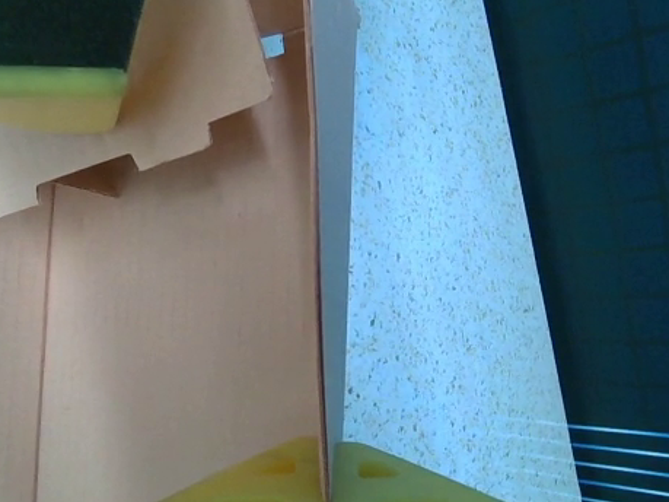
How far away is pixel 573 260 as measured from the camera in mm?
463

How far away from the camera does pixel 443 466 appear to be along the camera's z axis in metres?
0.325

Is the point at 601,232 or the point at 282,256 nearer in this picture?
the point at 282,256

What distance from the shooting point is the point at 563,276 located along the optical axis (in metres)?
0.472

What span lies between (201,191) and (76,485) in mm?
78

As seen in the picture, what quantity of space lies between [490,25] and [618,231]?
0.185 m

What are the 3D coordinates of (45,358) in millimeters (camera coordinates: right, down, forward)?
(-72, 27, 139)

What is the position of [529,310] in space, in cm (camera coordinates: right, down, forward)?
(14.9, 4.5, 43.9)

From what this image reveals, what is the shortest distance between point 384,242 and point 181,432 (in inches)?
7.38

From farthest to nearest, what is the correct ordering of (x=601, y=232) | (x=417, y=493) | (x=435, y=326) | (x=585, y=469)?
1. (x=585, y=469)
2. (x=601, y=232)
3. (x=435, y=326)
4. (x=417, y=493)

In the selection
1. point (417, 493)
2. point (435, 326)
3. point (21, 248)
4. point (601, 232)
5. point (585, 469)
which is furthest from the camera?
point (585, 469)

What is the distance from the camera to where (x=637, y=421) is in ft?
1.537

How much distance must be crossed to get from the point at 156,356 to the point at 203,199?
0.037 meters

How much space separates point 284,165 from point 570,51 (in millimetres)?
374

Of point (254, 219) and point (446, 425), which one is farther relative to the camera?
point (446, 425)

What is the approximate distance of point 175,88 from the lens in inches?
3.95

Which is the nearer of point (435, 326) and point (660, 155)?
point (435, 326)

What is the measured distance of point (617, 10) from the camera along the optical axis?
0.395m

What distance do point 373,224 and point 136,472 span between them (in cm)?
18.7

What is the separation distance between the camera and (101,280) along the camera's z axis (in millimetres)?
134

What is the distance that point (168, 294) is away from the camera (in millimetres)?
128

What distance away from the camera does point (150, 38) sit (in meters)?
0.099

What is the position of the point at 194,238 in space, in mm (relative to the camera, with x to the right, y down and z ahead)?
(-31, -3, 127)
